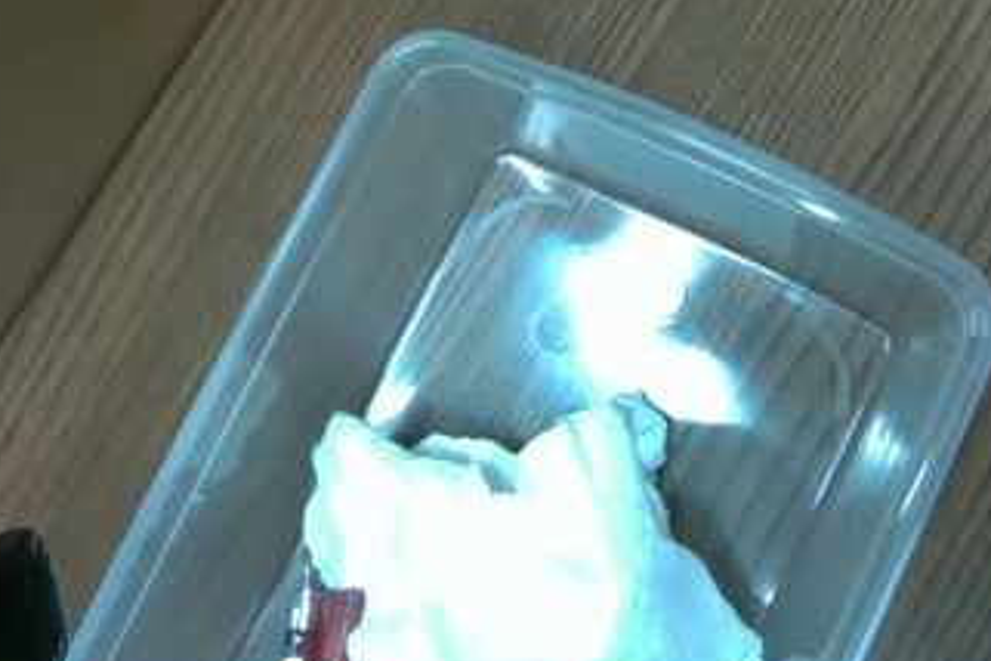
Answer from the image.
What planar nudge makes the fingers point straight at the white napkin located at 554,644 (meters)? Round it.

Slide 0.01 m right and 0.18 m down.

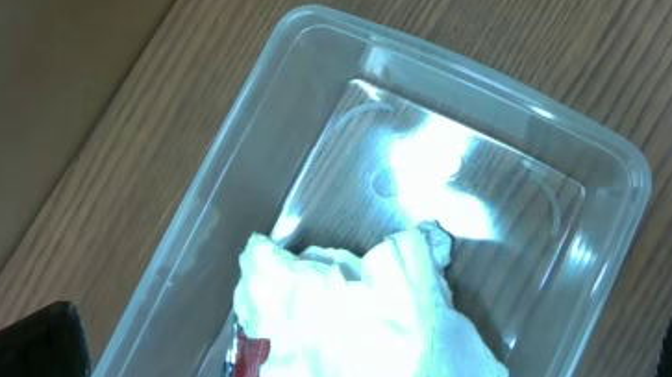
What planar nudge makes the fingers point straight at the white napkin located at 382,370 (meters)? Round it.

Slide 0.01 m right and 0.18 m down.

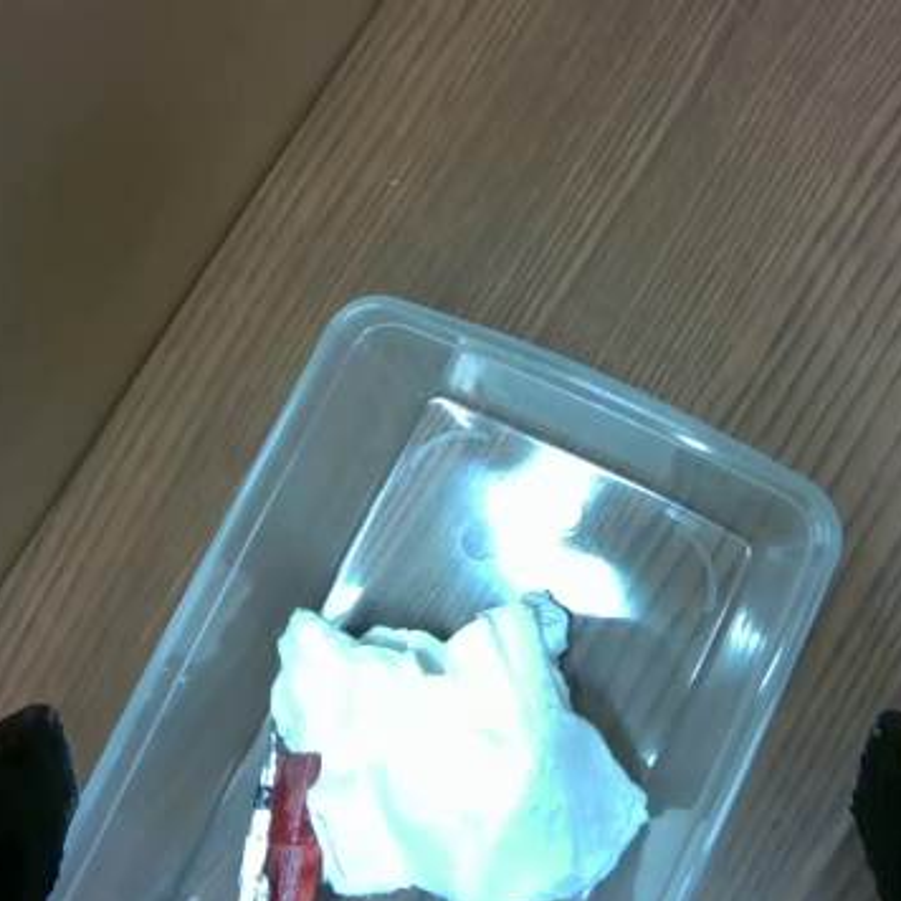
What planar nudge makes the fingers point straight at the white napkin located at 477,798 (meters)? Round it.

Slide 0.01 m right and 0.18 m down.

